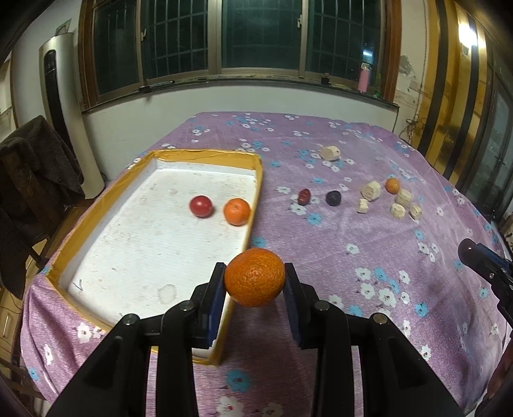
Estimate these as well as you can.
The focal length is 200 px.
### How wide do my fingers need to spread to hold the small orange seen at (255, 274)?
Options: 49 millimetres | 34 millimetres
34 millimetres

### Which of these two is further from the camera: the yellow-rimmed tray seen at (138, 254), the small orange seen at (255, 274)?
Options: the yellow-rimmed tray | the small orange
the yellow-rimmed tray

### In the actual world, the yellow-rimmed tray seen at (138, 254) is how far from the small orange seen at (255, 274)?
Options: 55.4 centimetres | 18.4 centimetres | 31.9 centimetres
18.4 centimetres

